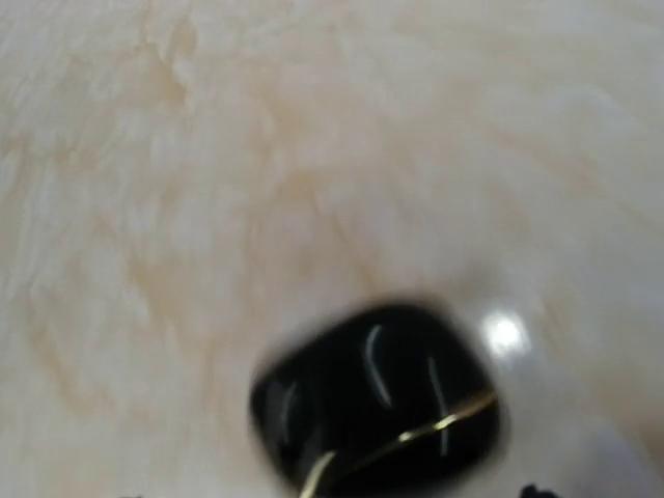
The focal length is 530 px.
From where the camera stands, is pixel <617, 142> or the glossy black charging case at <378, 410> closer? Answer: glossy black charging case at <378, 410>
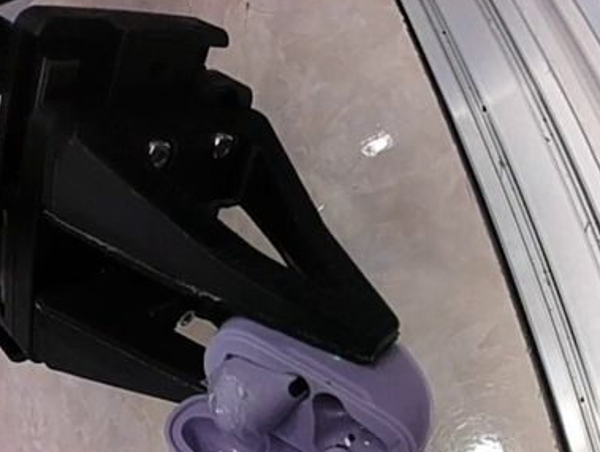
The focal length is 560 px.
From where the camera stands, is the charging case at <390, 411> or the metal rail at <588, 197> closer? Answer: charging case
